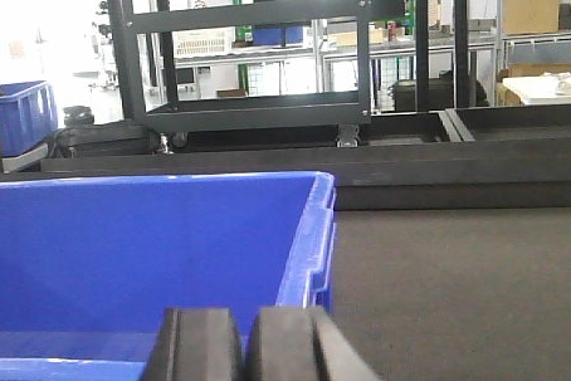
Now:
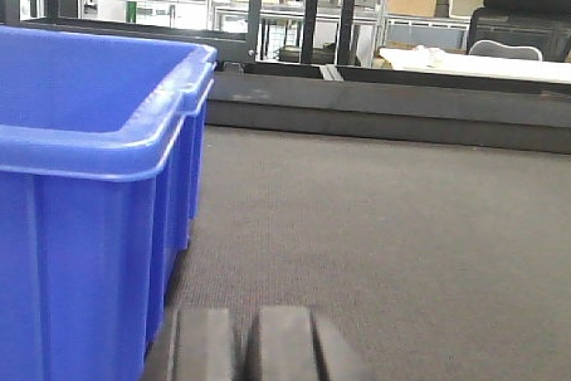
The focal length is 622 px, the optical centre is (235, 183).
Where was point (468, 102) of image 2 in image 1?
out of view
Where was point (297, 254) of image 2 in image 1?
[440, 372]
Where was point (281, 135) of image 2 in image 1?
[406, 214]
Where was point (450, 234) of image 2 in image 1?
out of view
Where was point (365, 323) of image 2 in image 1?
out of view
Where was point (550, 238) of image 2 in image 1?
out of view
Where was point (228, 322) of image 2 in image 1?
on the gripper
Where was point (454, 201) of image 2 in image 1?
out of view
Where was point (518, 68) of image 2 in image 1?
out of view
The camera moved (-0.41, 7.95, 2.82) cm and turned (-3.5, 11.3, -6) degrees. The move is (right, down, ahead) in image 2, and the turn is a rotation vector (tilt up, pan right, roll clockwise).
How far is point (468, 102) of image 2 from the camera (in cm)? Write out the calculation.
Match in image 1: out of view, so can't triangulate
Estimated depth ≈ 92.5 cm
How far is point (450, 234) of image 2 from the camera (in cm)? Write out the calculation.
Match in image 1: out of view, so can't triangulate
Estimated depth ≈ 61.9 cm
